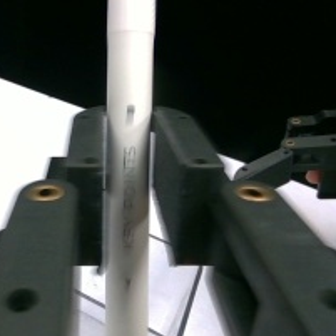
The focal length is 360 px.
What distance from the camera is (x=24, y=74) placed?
36.95 inches

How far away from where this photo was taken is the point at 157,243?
0.975ft

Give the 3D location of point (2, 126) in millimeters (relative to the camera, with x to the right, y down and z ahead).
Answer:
(-180, -46, 371)

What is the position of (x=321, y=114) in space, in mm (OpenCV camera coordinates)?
(95, -34, 246)

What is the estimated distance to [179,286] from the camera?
268 millimetres

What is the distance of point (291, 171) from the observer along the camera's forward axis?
0.772ft

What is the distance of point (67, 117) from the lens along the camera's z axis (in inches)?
16.52

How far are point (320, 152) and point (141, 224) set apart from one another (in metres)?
0.162

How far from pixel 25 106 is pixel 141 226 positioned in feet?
1.199

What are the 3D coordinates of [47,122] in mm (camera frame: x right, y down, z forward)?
(-137, -52, 398)

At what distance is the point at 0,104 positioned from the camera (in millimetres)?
405

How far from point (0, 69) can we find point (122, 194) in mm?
1049

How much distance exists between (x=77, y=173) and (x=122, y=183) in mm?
27

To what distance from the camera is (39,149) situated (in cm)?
35.4

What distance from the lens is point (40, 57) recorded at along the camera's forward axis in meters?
0.884

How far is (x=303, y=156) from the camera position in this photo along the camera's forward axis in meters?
0.232
